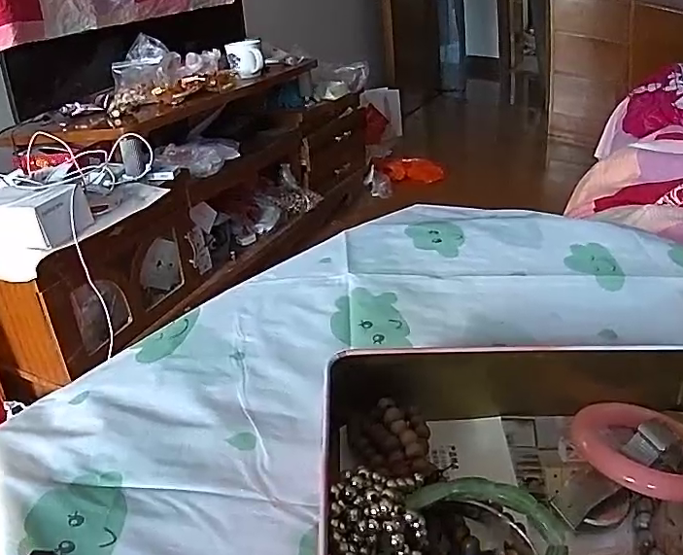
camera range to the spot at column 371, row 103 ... 2.76 m
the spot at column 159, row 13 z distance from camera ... 1.51 m
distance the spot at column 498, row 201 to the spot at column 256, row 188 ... 1.02 m
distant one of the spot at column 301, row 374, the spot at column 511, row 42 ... The spot at column 511, row 42
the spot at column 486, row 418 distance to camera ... 0.28 m
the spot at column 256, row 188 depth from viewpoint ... 1.72 m
